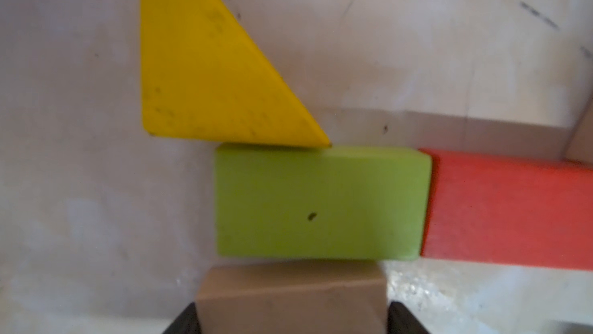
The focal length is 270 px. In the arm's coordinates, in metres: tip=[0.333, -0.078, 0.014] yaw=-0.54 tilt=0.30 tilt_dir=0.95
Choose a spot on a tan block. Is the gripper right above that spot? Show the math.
Tan block: at (293, 328)
Going straight down, the gripper lands at: (293, 318)
Error right in the picture: about 0.000 m
Error up in the picture: about 0.008 m (measured in the arm's xy plane; from this camera angle, the point appears below the landing spot)
Picture right, in the arm's axes = (cos(yaw), sin(yaw)) = (cos(-0.54), sin(-0.54)) = (0.858, -0.514)
Picture up, in the arm's axes = (-sin(yaw), cos(yaw)) = (0.514, 0.858)
Move = error right * picture right + error up * picture up = 0.000 * (0.858, -0.514) + 0.008 * (0.514, 0.858) = (0.004, 0.007) m
New position = tip + move = (0.333, -0.078) + (0.004, 0.007) = (0.337, -0.071) m
Length of the move = sqrt(0.004^2 + 0.007^2) = 0.008 m
Lined up (within 0.02 m)? 0.008 < 0.02, so yes
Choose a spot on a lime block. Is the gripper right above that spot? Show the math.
Lime block: at (320, 201)
Going straight down, the gripper lands at: (293, 318)
Error right in the picture: about 0.008 m
Error up in the picture: about 0.043 m
Picture right, in the arm's axes = (cos(yaw), sin(yaw)) = (cos(-0.54), sin(-0.54)) = (0.858, -0.514)
Picture up, in the arm's axes = (-sin(yaw), cos(yaw)) = (0.514, 0.858)
Move = error right * picture right + error up * picture up = 0.008 * (0.858, -0.514) + 0.043 * (0.514, 0.858) = (0.029, 0.033) m
New position = tip + move = (0.333, -0.078) + (0.029, 0.033) = (0.362, -0.045) m
Length of the move = sqrt(0.029^2 + 0.033^2) = 0.044 m
Lined up (within 0.02 m)? 0.044 >= 0.02, so no
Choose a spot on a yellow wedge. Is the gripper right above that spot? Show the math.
Yellow wedge: at (212, 64)
Going straight down, the gripper lands at: (293, 318)
Error right in the picture: about -0.016 m
Error up in the picture: about 0.075 m
Picture right, in the arm's axes = (cos(yaw), sin(yaw)) = (cos(-0.54), sin(-0.54)) = (0.858, -0.514)
Picture up, in the arm's axes = (-sin(yaw), cos(yaw)) = (0.514, 0.858)
Move = error right * picture right + error up * picture up = -0.016 * (0.858, -0.514) + 0.075 * (0.514, 0.858) = (0.025, 0.073) m
New position = tip + move = (0.333, -0.078) + (0.025, 0.073) = (0.358, -0.005) m
Length of the move = sqrt(0.025^2 + 0.073^2) = 0.077 m
Lined up (within 0.02 m)? 0.077 >= 0.02, so no
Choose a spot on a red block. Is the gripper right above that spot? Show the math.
Red block: at (526, 214)
Going straight down, the gripper lands at: (293, 318)
Error right in the picture: about 0.067 m
Error up in the picture: about 0.039 m
Picture right, in the arm's axes = (cos(yaw), sin(yaw)) = (cos(-0.54), sin(-0.54)) = (0.858, -0.514)
Picture up, in the arm's axes = (-sin(yaw), cos(yaw)) = (0.514, 0.858)
Move = error right * picture right + error up * picture up = 0.067 * (0.858, -0.514) + 0.039 * (0.514, 0.858) = (0.078, -0.001) m
New position = tip + move = (0.333, -0.078) + (0.078, -0.001) = (0.411, -0.079) m
Length of the move = sqrt(0.078^2 + (-0.001)^2) = 0.078 m
Lined up (within 0.02 m)? 0.078 >= 0.02, so no
